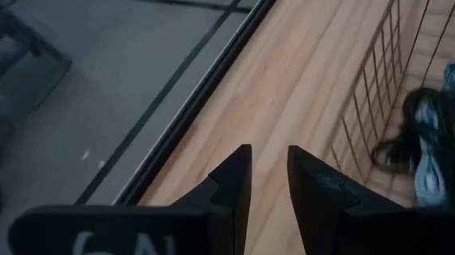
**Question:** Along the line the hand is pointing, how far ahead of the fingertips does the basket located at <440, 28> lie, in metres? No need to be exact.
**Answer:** Approx. 0.32 m.

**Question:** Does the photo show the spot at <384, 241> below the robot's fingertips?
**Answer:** Yes.

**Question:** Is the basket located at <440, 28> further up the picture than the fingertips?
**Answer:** Yes.

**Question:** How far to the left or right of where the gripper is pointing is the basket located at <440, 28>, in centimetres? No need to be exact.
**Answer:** Should be 28 cm to the right.

